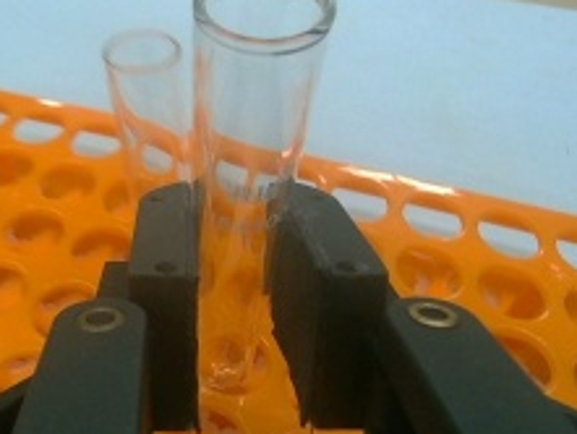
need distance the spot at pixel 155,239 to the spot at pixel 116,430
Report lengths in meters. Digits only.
0.036
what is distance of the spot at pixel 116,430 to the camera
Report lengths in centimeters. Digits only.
5.3
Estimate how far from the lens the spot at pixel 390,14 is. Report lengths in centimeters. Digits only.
37.9
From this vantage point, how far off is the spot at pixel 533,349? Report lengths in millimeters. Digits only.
155
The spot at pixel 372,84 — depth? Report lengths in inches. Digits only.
12.6
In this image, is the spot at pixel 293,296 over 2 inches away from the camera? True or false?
True.
